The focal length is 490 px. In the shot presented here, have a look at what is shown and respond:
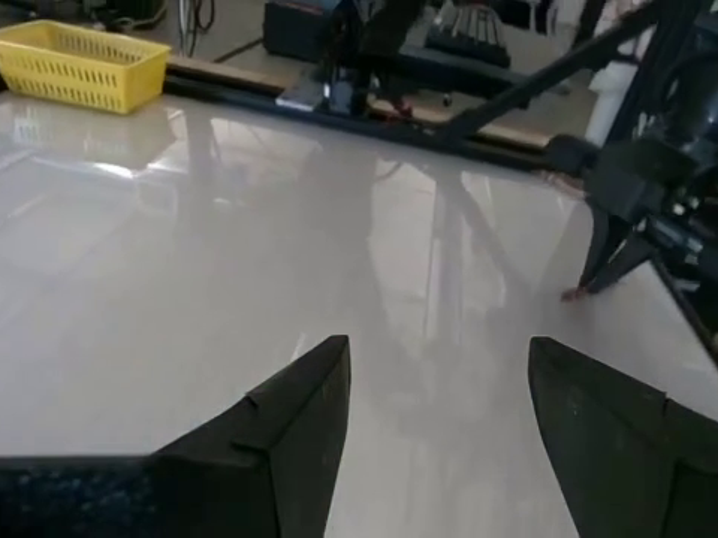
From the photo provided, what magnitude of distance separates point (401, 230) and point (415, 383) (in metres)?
0.184

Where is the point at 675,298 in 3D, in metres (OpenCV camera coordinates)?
(0.297, 0.027, 0.430)

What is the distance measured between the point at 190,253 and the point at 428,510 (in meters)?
0.250

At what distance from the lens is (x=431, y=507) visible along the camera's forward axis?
0.238m

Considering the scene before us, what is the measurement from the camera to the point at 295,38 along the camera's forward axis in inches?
142.09

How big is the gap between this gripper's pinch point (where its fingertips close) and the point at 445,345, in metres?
0.232

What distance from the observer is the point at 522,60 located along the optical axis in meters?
0.869

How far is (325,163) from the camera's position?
21.42 inches

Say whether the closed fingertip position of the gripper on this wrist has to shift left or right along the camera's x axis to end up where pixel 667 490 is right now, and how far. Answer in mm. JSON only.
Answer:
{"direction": "right", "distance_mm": 20}

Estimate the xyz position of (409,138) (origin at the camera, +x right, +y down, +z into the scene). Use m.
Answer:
(0.065, -0.168, 0.620)

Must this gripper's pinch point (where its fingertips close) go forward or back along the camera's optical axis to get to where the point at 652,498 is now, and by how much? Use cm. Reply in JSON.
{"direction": "back", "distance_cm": 4.8}

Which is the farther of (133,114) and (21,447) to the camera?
(133,114)

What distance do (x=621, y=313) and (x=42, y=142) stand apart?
0.556 m

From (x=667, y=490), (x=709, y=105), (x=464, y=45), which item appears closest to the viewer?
(x=667, y=490)

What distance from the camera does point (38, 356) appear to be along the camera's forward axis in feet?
0.918

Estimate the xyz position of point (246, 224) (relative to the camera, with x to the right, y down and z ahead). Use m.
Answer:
(-0.095, -0.037, 0.420)

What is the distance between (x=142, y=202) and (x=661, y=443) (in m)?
0.434

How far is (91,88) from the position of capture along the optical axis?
54.9 cm

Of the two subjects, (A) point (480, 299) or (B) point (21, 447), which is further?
(A) point (480, 299)

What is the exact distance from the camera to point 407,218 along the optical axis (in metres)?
0.472

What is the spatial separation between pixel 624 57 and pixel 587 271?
320 millimetres

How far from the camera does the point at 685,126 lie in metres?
0.314

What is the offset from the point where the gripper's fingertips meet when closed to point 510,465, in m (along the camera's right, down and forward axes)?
(0.066, 0.090, 0.155)

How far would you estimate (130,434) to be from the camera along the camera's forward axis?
0.249 meters

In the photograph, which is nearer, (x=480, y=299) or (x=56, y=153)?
(x=480, y=299)

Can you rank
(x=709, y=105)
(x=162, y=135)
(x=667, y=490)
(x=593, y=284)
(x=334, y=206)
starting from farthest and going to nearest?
(x=162, y=135) > (x=334, y=206) > (x=593, y=284) > (x=709, y=105) > (x=667, y=490)

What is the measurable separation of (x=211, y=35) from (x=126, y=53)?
370.8 cm
